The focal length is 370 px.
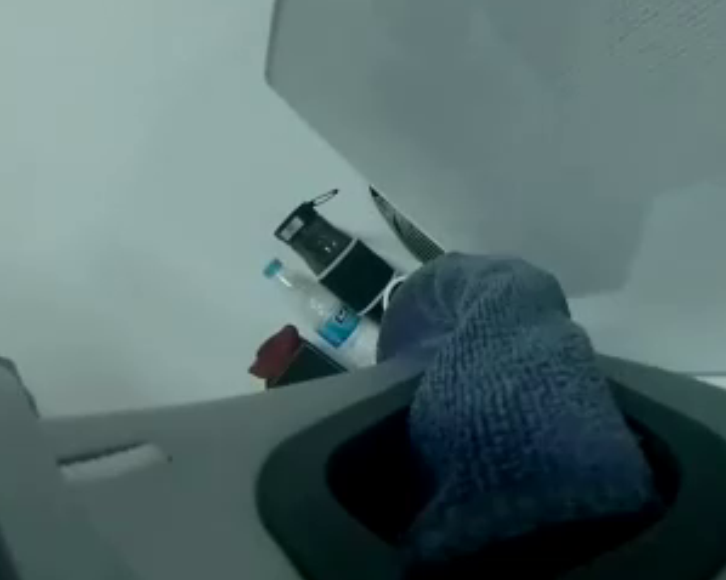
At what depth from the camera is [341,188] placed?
0.659m

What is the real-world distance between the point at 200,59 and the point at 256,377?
0.541 metres

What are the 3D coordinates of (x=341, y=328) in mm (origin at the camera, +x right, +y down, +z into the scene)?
(-34, 59, 608)

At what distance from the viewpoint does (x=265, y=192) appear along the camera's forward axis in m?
0.634

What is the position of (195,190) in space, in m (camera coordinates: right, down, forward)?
(-0.277, -0.144, 0.612)

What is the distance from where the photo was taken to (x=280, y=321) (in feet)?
2.073

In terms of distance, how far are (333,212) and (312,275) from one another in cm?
11.5

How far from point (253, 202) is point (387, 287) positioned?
259mm

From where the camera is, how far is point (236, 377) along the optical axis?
0.616m

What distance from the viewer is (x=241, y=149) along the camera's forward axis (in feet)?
2.062

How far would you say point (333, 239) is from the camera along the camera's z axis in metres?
0.591

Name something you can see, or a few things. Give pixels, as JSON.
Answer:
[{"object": "cloth", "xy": [506, 389]}]

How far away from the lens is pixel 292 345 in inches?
22.88

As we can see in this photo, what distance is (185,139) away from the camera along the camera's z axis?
2.004 ft

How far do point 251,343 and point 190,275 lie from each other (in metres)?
0.137
